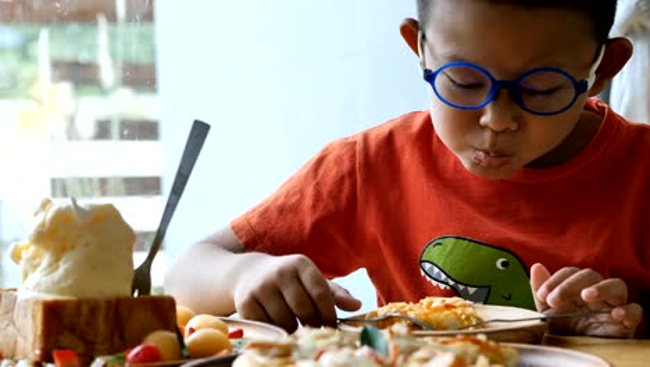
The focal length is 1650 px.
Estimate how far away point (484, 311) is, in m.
0.94
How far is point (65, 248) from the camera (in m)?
0.90
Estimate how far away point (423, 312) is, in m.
0.97
